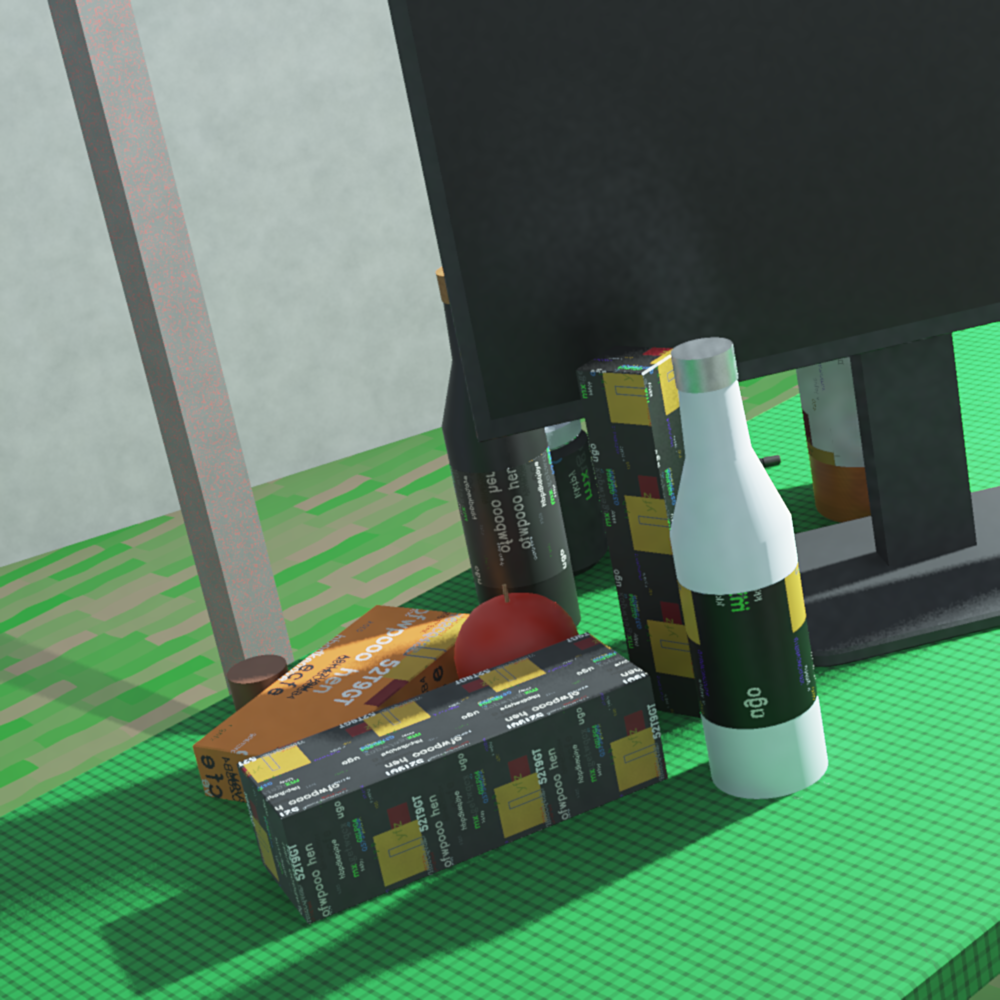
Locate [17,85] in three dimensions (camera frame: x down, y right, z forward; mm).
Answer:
(-714, -831, 3754)

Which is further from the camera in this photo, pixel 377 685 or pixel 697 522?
pixel 377 685

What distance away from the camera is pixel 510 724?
3.577 ft

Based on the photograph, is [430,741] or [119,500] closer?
[430,741]

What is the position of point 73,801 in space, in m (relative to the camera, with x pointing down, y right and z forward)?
(0.171, -0.242, 1.237)

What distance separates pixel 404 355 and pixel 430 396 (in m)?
0.101

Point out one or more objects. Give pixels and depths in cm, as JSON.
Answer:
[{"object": "box", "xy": [452, 774], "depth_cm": 107.9}]

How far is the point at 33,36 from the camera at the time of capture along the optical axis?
147.29 inches

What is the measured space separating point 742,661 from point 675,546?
0.215 ft

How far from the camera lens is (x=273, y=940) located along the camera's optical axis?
1.062 meters

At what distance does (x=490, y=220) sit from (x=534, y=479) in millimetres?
173

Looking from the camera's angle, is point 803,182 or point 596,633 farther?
point 596,633

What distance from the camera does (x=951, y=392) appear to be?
1266mm

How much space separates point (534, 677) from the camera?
1134 millimetres

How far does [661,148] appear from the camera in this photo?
1.180 m

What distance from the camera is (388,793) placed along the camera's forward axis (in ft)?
3.500

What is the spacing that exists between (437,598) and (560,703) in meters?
0.314

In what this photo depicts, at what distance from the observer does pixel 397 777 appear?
106.7 cm
